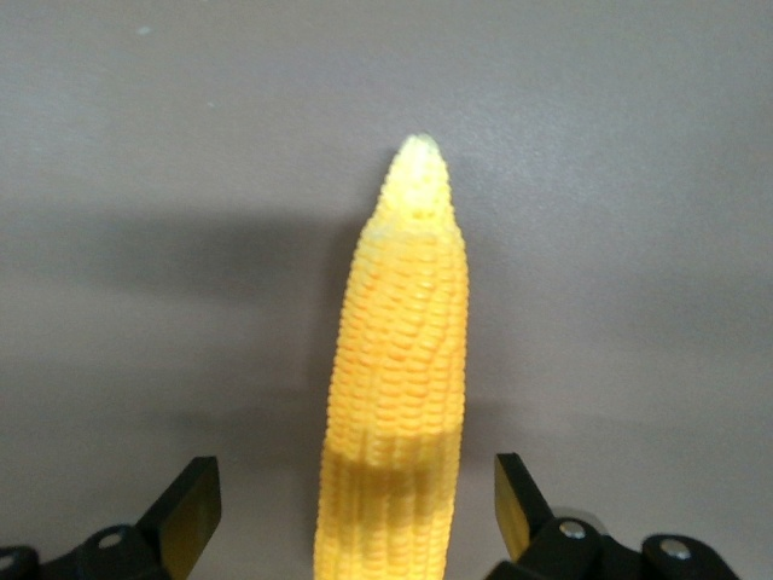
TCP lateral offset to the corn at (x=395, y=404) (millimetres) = right 12
